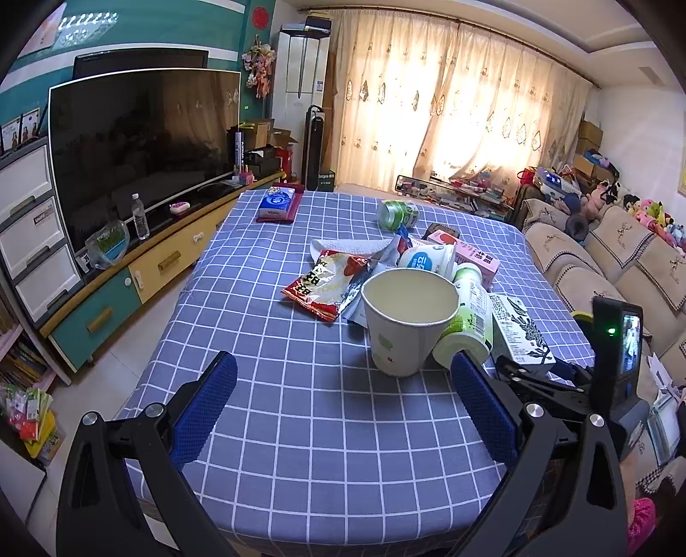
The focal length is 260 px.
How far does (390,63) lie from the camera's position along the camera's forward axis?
6.660 ft

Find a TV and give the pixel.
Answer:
(137, 150)

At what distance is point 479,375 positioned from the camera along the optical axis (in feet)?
0.273

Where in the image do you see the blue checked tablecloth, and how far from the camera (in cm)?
[300,429], 18.9 cm

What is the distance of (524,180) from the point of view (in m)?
2.154

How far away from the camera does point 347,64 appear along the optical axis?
213.5 cm

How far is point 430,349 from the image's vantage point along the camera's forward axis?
0.216m

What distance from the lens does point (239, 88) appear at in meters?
1.490

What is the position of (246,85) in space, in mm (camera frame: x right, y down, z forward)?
(-829, -1722, 1725)

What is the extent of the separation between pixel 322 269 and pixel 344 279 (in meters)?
0.032

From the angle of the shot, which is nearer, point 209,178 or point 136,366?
point 136,366

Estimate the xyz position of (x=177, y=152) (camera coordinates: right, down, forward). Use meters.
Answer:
(-1.033, -0.815, 1.285)

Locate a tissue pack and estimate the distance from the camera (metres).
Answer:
[277, 204], 0.459 metres

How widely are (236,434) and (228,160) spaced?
2058 millimetres

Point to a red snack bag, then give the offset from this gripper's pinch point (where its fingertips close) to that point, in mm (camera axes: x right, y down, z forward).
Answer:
(326, 283), offset (-17, -33, 186)

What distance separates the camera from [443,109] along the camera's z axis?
7.192 feet

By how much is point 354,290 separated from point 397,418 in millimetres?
157

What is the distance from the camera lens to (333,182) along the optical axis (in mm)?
2689

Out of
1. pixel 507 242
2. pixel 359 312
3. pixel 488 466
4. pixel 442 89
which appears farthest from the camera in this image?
pixel 442 89

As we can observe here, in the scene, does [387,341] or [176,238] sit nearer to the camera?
[387,341]

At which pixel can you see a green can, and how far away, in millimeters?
(397, 214), 471 millimeters

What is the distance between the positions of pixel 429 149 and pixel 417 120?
353 millimetres

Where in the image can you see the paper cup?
(407, 317)
